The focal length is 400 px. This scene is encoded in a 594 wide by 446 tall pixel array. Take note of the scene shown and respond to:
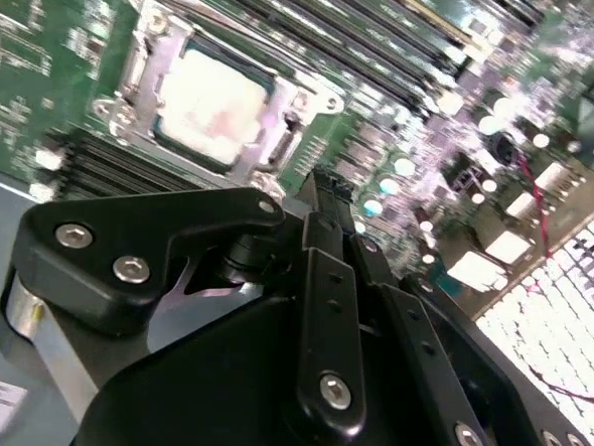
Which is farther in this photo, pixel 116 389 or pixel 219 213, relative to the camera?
pixel 219 213

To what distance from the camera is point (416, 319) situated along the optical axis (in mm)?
91

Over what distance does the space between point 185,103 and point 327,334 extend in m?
0.141

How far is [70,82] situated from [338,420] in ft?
0.633

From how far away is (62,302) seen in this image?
6.8cm

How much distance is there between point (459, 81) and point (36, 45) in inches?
7.24

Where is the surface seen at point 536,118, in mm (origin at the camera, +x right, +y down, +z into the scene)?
(110, -48, 184)

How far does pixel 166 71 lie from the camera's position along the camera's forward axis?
0.173 metres

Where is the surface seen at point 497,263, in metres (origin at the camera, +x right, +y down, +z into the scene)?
(0.098, 0.020, 0.195)

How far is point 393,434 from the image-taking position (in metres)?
0.068

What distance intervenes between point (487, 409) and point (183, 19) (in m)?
0.171

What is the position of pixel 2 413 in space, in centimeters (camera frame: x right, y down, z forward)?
(-10.3, 6.6, 13.7)

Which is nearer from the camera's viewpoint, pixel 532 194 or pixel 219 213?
pixel 219 213

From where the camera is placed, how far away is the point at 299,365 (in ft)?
0.209

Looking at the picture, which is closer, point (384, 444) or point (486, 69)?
point (384, 444)

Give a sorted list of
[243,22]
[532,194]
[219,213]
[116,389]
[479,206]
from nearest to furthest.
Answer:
[116,389], [219,213], [243,22], [532,194], [479,206]

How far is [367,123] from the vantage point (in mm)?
184

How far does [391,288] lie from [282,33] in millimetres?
121

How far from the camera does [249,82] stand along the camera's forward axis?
17.3 centimetres

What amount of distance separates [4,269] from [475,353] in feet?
0.629

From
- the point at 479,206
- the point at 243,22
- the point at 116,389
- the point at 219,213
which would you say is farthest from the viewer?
the point at 479,206

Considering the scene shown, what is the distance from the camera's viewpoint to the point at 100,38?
173 mm

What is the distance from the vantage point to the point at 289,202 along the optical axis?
0.131 meters
